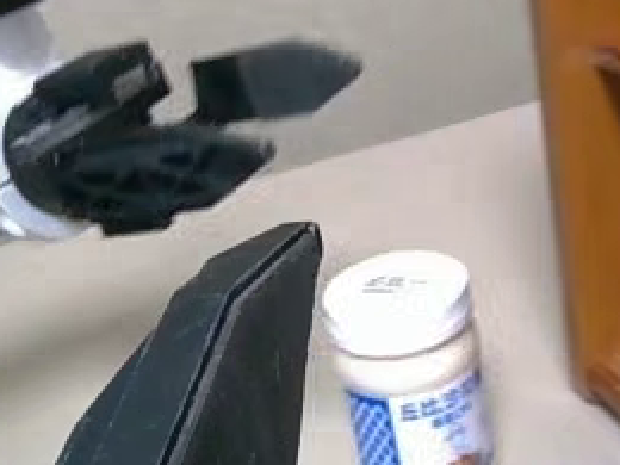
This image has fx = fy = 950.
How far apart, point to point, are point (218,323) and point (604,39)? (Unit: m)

0.288 meters

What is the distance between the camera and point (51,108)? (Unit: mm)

356 millimeters

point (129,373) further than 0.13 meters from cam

Nope

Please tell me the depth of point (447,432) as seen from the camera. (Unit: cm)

34.3 centimeters

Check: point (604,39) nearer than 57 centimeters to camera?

Yep

